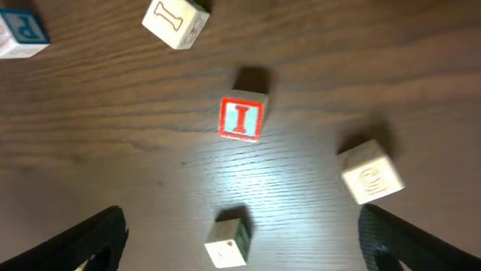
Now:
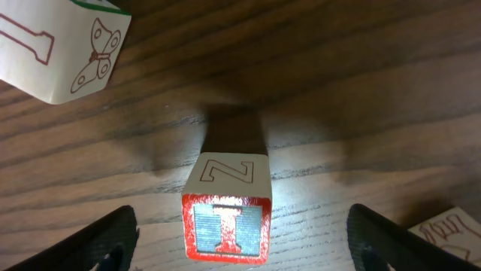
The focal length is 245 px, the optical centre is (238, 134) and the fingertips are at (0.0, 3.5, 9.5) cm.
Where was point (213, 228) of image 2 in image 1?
[234, 118]
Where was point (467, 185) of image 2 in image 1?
[380, 125]
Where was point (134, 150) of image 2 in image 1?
[196, 85]
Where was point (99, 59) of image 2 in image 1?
[194, 32]
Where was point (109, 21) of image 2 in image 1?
[202, 15]
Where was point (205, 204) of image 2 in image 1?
[232, 104]
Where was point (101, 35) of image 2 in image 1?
[198, 21]
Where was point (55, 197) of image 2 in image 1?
[149, 109]
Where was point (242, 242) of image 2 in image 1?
[247, 126]
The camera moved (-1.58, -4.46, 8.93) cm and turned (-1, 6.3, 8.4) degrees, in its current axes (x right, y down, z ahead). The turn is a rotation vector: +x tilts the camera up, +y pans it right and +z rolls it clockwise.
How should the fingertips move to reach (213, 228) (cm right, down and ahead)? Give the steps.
In image 1: (234, 118)
Lens distortion: small
Corrected for the turn = (234, 118) rotated by (1, -6.3, -8.4) degrees = (204, 116)
Parallax in y = 116 − 228 = -112 px
Pixels from centre = 116 − 134 = -18 px
Depth = (focal length × move down − pixels from centre × move ahead) / parallax = (245 × (-4.46) − (-18) × 8.93) / (-112) = (-1092.7 − (-160.74)) / (-112) = -931.96 / (-112) = 8.3 cm
Right of the camera = (x − centre x) × depth / focal length = (213 − 238) × 8.3 / 245 = -0.8 cm
Down from the camera = (y − centre y) × depth / focal length = (228 − 134) × 8.3 / 245 = 3.2 cm
Offset = (right, down, depth) − fingertips = (-0.8, 3.2, 8.3) − (0.0, 3.5, 9.5) = (-0.8, -0.3, -1.2) cm
Between the fingers? yes
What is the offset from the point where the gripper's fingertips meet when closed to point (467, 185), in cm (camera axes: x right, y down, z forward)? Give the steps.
In image 1: (380, 125)
Lens distortion: small
Corrected for the turn = (380, 125) rotated by (1, -6.3, -8.4) degrees = (343, 104)
Parallax in x = 343 − 467 = -124 px
Pixels from centre = 343 − 238 = 105 px
Depth = (focal length × move right − pixels from centre × move ahead) / parallax = (245 × (-1.58) − 105 × 8.93) / (-124) = (-387.1 − 937.65) / (-124) = -1324.75 / (-124) = 10.7 cm
Right of the camera ≈ 10.2 cm
Down from the camera ≈ 2.2 cm
Offset = (right, down, depth) − fingertips = (10.2, 2.2, 10.7) − (0.0, 3.5, 9.5) = (10.2, -1.3, 1.2) cm
Between the fingers? no
